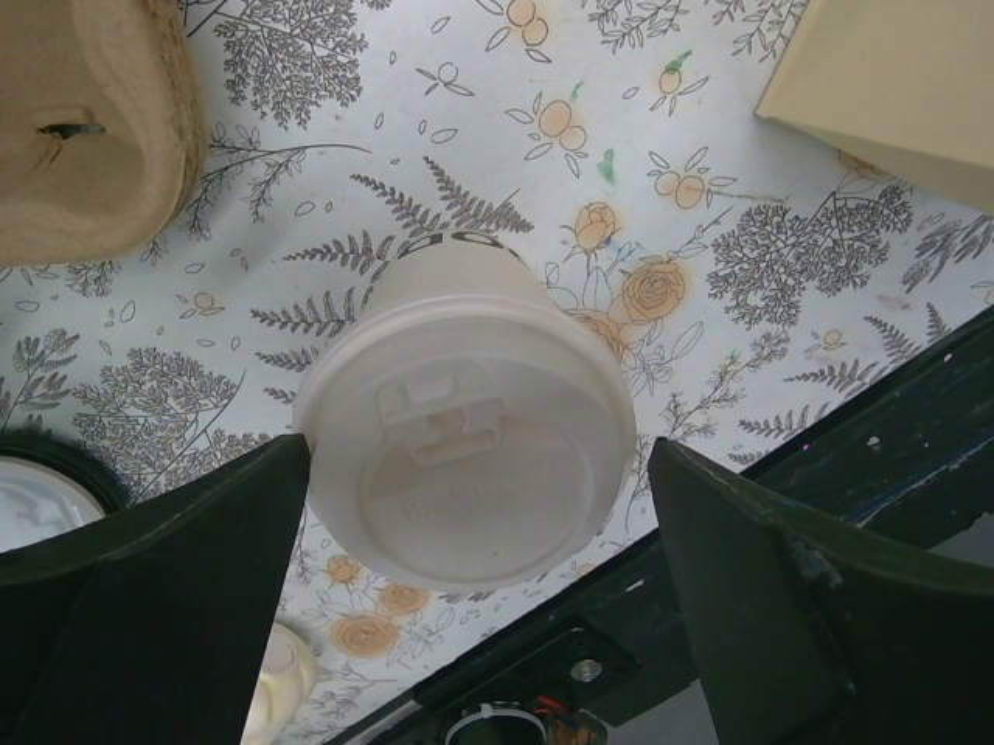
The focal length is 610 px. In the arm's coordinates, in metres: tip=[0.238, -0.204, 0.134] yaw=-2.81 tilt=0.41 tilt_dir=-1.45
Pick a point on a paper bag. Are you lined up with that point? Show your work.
Paper bag: pixel (886, 78)
Going straight down, the gripper lands at: (479, 451)
Error right in the picture: about 0.114 m
Error up in the picture: about 0.082 m
Picture right, in the arm's axes = (cos(yaw), sin(yaw)) = (cos(-2.81), sin(-2.81)) = (-0.946, -0.326)
Picture up, in the arm's axes = (-sin(yaw), cos(yaw)) = (0.326, -0.946)
Move = error right * picture right + error up * picture up = 0.114 * (-0.946, -0.326) + 0.082 * (0.326, -0.946) = (-0.081, -0.115) m
New position = tip + move = (0.238, -0.204) + (-0.081, -0.115) = (0.157, -0.319) m
Distance to move = sqrt((-0.081)^2 + (-0.115)^2) = 0.141 m
Lined up (within 0.02 m)? 0.141 >= 0.02, so no
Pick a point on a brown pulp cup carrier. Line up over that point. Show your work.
Brown pulp cup carrier: pixel (90, 187)
Going straight down, the gripper lands at: (479, 451)
Error right in the picture: about -0.110 m
Error up in the picture: about 0.053 m
Picture right, in the arm's axes = (cos(yaw), sin(yaw)) = (cos(-2.81), sin(-2.81)) = (-0.946, -0.326)
Picture up, in the arm's axes = (-sin(yaw), cos(yaw)) = (0.326, -0.946)
Move = error right * picture right + error up * picture up = -0.110 * (-0.946, -0.326) + 0.053 * (0.326, -0.946) = (0.121, -0.014) m
New position = tip + move = (0.238, -0.204) + (0.121, -0.014) = (0.359, -0.218) m
Distance to move = sqrt(0.121^2 + (-0.014)^2) = 0.122 m
Lined up already (within 0.02 m)? 0.122 >= 0.02, so no
